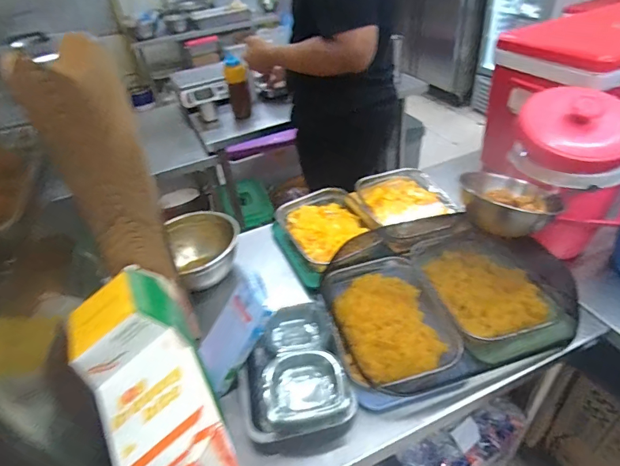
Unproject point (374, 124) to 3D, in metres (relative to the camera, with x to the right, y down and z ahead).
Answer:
(0.214, -0.359, 1.313)

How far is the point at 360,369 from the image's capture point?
2.303 feet

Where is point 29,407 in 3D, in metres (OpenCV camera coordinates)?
(-0.312, 0.194, 0.443)

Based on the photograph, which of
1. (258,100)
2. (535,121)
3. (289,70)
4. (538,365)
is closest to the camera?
(538,365)

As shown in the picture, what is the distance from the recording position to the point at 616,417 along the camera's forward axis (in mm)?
885

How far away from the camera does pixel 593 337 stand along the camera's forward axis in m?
0.76

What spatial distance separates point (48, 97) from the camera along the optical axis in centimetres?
52.8

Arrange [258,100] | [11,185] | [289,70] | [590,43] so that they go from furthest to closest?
[258,100] > [289,70] > [590,43] > [11,185]

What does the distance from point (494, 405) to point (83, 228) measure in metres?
1.02

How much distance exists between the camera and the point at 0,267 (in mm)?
593

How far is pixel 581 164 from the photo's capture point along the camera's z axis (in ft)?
2.53

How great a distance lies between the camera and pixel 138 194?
0.62 meters

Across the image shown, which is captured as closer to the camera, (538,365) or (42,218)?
(42,218)

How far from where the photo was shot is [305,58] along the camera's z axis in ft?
3.77

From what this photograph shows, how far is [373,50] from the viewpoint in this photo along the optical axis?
3.321 ft

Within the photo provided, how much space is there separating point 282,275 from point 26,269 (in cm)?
62.0

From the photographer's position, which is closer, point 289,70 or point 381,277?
point 381,277

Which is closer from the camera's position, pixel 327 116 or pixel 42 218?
pixel 42 218

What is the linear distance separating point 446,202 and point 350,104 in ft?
1.55

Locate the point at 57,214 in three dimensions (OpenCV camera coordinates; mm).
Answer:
(-410, -30, 644)

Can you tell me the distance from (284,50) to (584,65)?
0.74m

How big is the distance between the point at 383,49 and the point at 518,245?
770 millimetres

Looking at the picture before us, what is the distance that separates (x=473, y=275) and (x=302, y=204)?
0.50 meters
